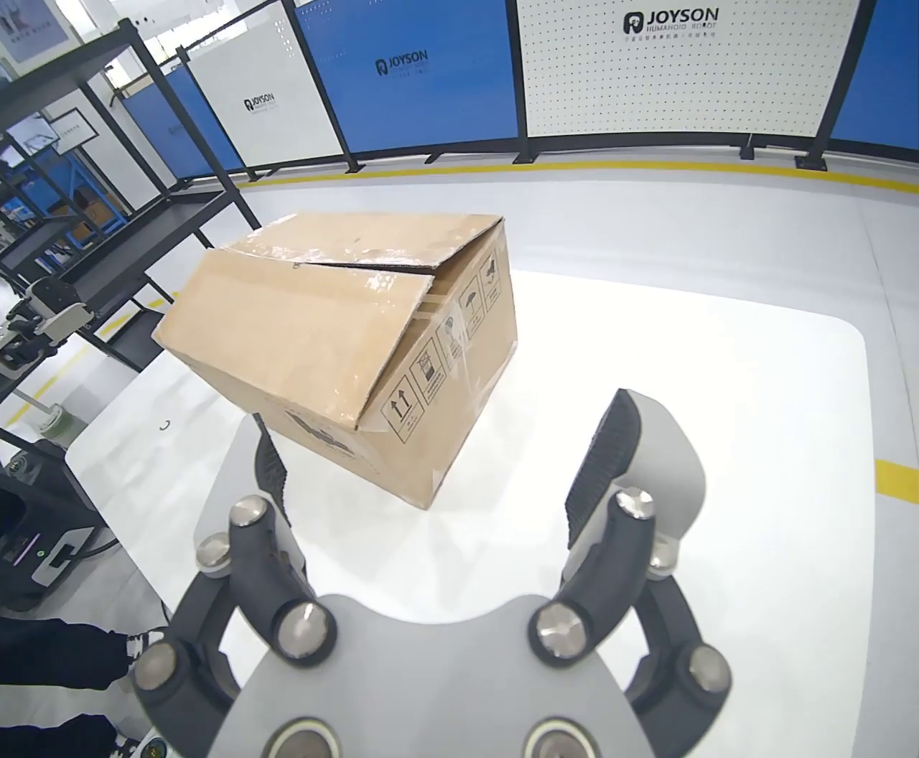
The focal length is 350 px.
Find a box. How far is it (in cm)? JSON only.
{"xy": [368, 335], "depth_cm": 24.7}
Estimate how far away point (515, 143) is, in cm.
222.5
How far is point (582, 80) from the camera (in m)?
1.799
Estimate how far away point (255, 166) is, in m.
3.294
